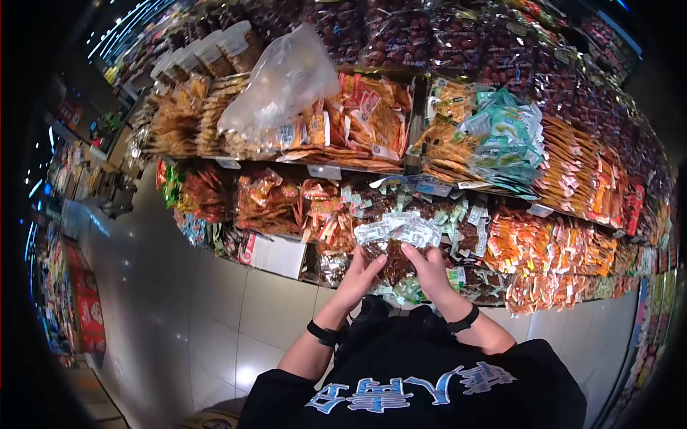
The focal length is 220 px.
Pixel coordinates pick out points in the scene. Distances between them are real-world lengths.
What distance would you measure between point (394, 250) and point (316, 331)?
0.21m

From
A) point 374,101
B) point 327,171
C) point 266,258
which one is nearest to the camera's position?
point 374,101

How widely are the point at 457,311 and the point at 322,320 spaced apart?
0.25 m

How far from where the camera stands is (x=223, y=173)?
693 millimetres

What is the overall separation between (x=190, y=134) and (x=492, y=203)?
0.96m

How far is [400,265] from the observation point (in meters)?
0.37

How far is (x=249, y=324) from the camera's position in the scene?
62.72 inches

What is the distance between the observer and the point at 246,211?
0.70m

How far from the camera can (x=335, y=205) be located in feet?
2.12

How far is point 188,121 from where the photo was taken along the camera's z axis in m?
0.49

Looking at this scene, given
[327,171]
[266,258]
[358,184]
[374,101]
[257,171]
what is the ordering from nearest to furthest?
[374,101] → [327,171] → [358,184] → [257,171] → [266,258]

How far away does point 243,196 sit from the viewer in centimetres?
70.1

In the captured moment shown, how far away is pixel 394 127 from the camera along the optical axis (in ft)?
1.48

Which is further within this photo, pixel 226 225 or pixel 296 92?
pixel 226 225

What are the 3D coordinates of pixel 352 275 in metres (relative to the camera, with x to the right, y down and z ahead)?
(-0.009, 0.111, 0.384)

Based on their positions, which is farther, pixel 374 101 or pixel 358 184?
pixel 358 184

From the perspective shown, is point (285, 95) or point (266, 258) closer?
point (285, 95)

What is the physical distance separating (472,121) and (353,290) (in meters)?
0.41

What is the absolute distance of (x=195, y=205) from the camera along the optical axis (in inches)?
25.44

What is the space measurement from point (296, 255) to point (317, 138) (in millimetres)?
533

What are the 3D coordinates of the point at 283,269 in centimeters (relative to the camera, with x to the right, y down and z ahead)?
(-30.1, 22.7, 83.9)

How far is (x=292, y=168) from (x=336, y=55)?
377 millimetres

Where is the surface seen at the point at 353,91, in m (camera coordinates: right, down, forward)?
(-0.011, -0.276, 0.446)
